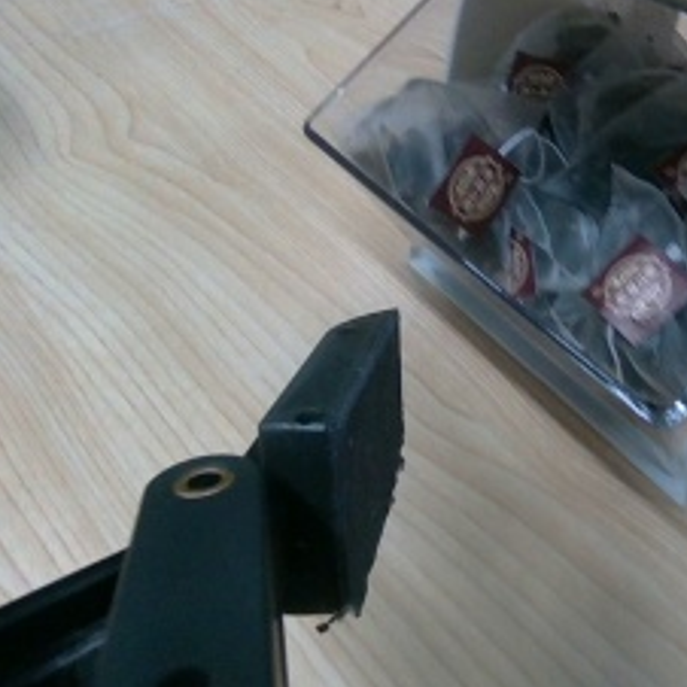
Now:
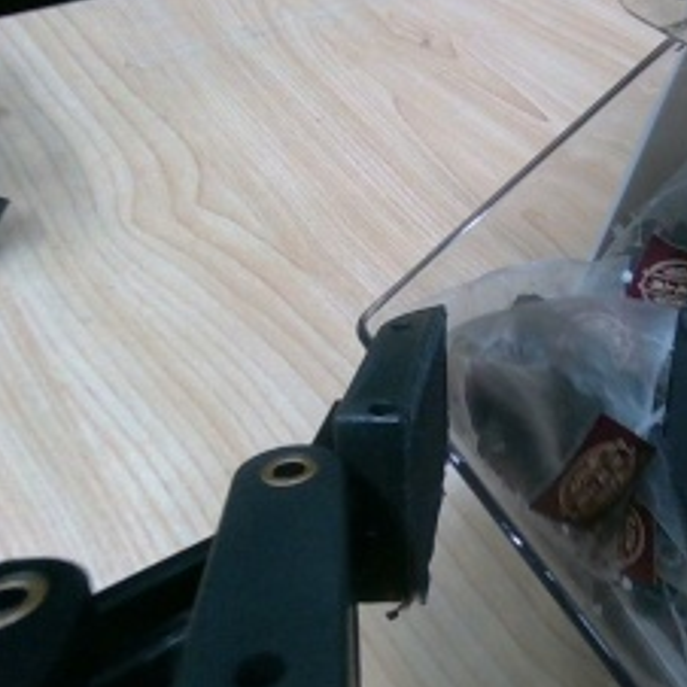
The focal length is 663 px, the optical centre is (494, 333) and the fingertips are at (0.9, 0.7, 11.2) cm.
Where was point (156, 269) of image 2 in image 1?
[92, 187]
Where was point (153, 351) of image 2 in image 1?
[90, 246]
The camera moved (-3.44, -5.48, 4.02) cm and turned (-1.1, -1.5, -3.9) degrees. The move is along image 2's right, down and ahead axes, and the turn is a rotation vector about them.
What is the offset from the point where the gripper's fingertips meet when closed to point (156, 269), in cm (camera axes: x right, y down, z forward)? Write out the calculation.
Match in image 1: (92, 187)
Lens distortion: small
Without the rotation = (92, 187) rotated by (1.1, 1.5, 3.9) degrees = (125, 150)
Shift in y = 150 − 269 = -119 px
Pixels from centre = 150 − 333 = -183 px
Depth = (focal length × move down − pixels from centre × move ahead) / shift = (663 × (-5.48) − (-183) × 4.02) / (-119) = (-3633.24 − (-735.66)) / (-119) = -2897.58 / (-119) = 24.3 cm
Right of the camera = (x − centre x) × depth / focal length = (156 − 494) × 24.3 / 663 = -12.4 cm
Down from the camera = (y − centre y) × depth / focal length = (269 − 333) × 24.3 / 663 = -2.3 cm
From the fingertips = (right, down, depth) − fingertips = (-12.4, -2.3, 24.3) − (0.9, 0.7, 11.2) = (-13.3, -3.0, 13.1) cm
Would closing now pinch that exact spot? no
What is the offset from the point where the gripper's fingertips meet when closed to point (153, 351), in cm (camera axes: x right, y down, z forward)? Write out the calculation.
Match in image 1: (90, 246)
Lens distortion: small
Without the rotation = (90, 246) rotated by (1.1, 1.5, 3.9) degrees = (119, 208)
Shift in y = 208 − 351 = -143 px
Pixels from centre = 208 − 333 = -125 px
Depth = (focal length × move down − pixels from centre × move ahead) / shift = (663 × (-5.48) − (-125) × 4.02) / (-143) = (-3633.24 − (-502.5)) / (-143) = -3130.74 / (-143) = 21.9 cm
Right of the camera = (x − centre x) × depth / focal length = (153 − 494) × 21.9 / 663 = -11.3 cm
Down from the camera = (y − centre y) × depth / focal length = (351 − 333) × 21.9 / 663 = 0.6 cm
From the fingertips = (right, down, depth) − fingertips = (-11.3, 0.6, 21.9) − (0.9, 0.7, 11.2) = (-12.2, -0.1, 10.7) cm
Would closing now pinch that exact spot? no
